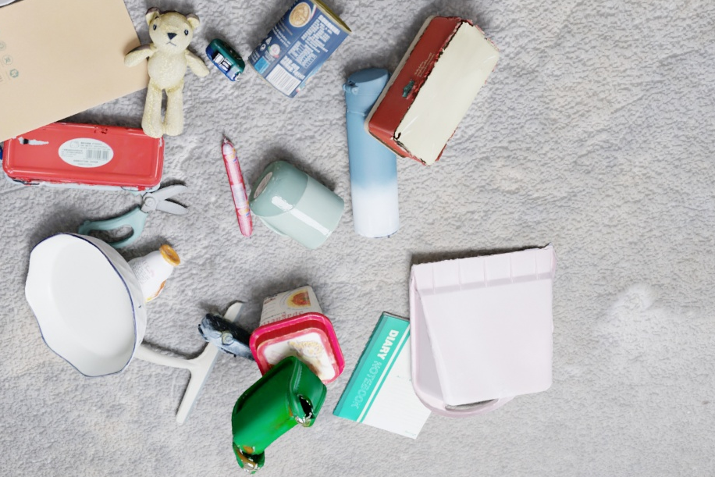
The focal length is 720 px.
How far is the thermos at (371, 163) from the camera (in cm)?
93.4
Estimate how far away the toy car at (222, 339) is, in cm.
104.3
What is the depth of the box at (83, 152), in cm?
92.0
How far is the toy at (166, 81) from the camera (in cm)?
87.6
